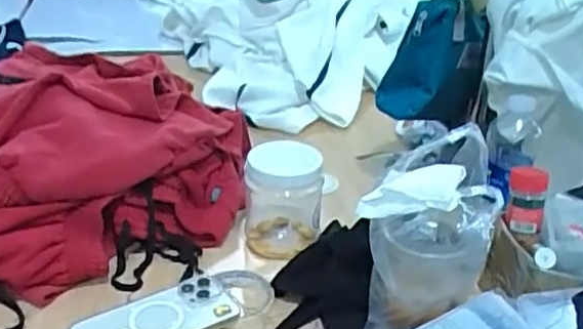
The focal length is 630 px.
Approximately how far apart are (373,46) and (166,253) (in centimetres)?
71.1

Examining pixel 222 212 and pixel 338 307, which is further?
pixel 222 212

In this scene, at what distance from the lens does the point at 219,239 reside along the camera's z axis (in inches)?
31.56

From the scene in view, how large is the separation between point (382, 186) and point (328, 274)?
174 millimetres

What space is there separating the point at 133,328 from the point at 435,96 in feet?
1.60

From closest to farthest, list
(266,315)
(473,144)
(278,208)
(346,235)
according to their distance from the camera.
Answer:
(473,144)
(266,315)
(346,235)
(278,208)

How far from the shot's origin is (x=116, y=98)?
2.628 feet

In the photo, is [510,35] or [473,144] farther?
[510,35]

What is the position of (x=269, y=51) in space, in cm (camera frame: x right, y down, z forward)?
(-4.2, -22.2, 125.0)

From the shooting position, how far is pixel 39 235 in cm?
70.5

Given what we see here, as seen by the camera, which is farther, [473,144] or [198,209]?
[198,209]

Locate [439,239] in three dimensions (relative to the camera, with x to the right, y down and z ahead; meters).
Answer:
(0.141, 0.071, 0.595)

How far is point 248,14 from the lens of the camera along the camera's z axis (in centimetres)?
123.5

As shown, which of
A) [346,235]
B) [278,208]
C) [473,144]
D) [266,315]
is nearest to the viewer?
[473,144]

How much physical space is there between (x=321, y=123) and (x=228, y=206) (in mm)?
387

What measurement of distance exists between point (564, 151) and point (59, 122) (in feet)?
2.09

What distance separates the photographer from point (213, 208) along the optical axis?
810mm

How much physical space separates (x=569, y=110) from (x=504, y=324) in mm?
342

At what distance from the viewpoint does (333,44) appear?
3.961 ft

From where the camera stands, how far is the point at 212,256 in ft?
2.62

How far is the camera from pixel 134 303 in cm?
68.4

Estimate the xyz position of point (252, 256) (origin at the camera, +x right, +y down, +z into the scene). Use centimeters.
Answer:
(-4.9, 11.6, 79.5)

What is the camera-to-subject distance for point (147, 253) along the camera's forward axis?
2.586ft
